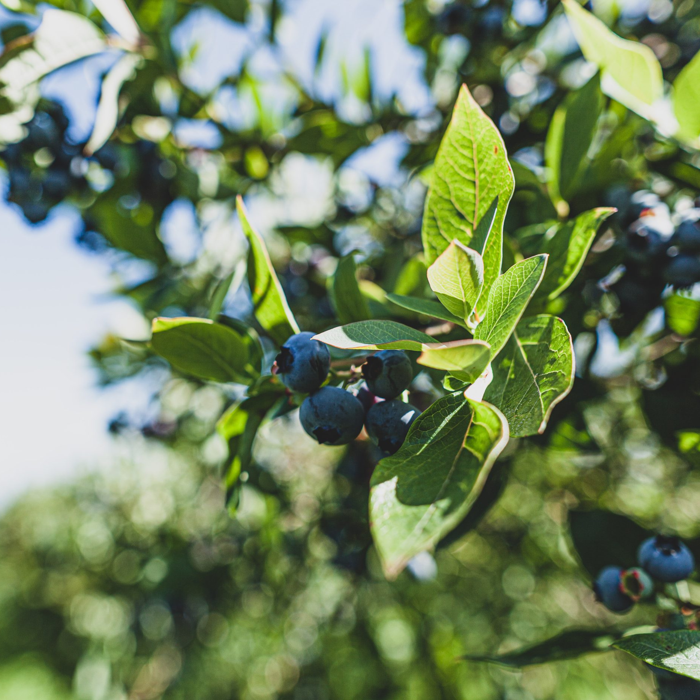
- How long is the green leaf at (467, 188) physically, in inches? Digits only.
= 2.0
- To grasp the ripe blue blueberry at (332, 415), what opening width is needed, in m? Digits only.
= 0.016
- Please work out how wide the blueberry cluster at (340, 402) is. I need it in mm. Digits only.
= 37
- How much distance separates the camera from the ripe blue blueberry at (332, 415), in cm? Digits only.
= 14.4
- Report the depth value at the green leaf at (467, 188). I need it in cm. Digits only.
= 13.3
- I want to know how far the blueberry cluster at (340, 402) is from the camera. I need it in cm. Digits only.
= 14.4
